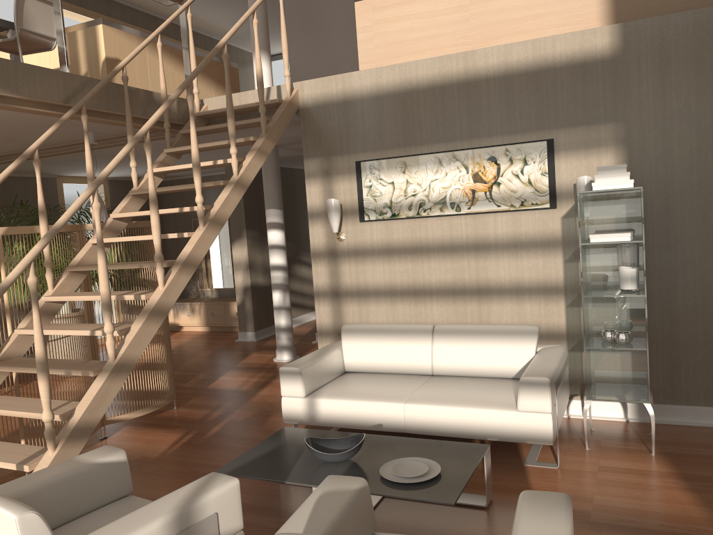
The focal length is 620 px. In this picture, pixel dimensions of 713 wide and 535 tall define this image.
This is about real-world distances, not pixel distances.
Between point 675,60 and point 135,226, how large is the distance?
4047 millimetres

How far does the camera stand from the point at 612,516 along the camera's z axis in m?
3.01

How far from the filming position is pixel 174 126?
5391 mm

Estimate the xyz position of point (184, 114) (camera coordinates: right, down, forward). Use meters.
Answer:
(-1.52, -1.35, 5.44)

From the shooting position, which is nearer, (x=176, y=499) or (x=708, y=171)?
(x=176, y=499)

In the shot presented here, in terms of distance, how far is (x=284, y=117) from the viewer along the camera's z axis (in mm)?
4918

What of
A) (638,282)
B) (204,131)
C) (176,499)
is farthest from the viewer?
(204,131)

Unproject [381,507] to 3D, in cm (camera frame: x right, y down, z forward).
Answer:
(13, 127, 328)

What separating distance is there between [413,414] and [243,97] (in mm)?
3140

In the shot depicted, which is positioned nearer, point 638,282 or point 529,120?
point 638,282

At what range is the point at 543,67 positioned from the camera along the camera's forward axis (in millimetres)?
4325

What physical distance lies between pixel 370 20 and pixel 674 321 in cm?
324

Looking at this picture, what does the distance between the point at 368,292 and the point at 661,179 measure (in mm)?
2290

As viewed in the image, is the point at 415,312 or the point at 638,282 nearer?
the point at 638,282

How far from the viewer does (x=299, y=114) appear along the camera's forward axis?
16.9 feet

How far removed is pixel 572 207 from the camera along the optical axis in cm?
434

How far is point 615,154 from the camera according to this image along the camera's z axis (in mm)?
4192

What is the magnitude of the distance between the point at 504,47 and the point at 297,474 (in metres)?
3.23

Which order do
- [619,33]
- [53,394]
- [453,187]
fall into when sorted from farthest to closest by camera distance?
1. [53,394]
2. [453,187]
3. [619,33]

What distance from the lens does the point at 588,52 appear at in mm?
4196

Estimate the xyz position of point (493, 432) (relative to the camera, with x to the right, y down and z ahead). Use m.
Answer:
(0.80, 0.96, 3.59)

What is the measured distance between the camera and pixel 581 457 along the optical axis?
374 centimetres

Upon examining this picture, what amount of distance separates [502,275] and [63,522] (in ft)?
10.6
